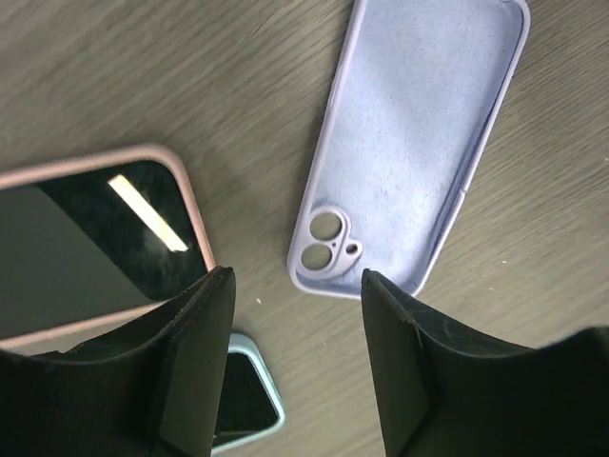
How far does the spot at x=548, y=323 lie from the point of view of this shot, in inches?
=> ~9.7 in
For this photo, is the spot at x=2, y=256 or the spot at x=181, y=417 closer to the camera?
=> the spot at x=181, y=417
camera distance: the spot at x=204, y=423 less than the spot at x=386, y=133? Return a boolean.
=> true
Need the closer of the spot at x=143, y=299 and the spot at x=75, y=130 to the camera.
=> the spot at x=75, y=130
